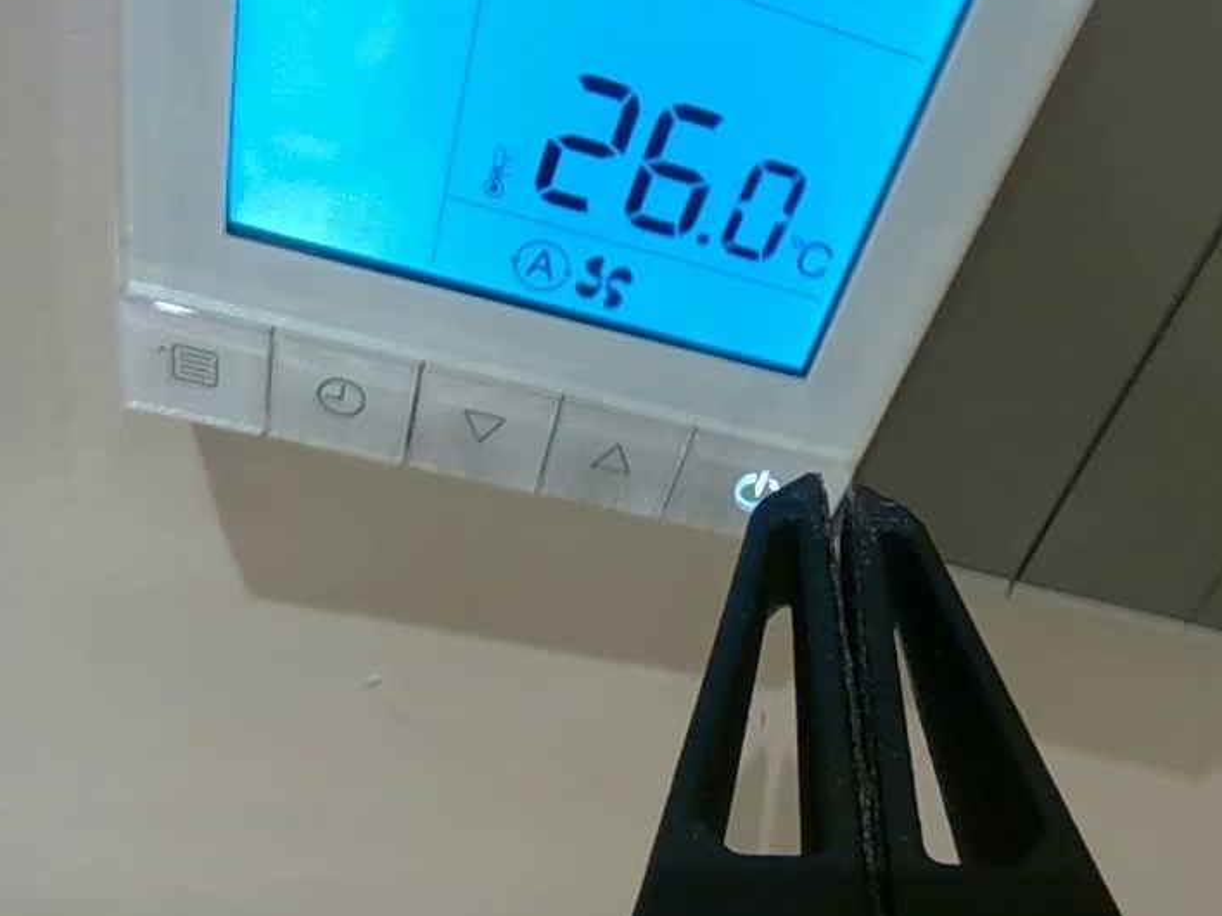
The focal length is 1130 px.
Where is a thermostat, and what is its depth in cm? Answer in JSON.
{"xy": [569, 161], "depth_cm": 11.5}
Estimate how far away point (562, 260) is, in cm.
12.2
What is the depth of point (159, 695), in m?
0.183
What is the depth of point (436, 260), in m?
0.121
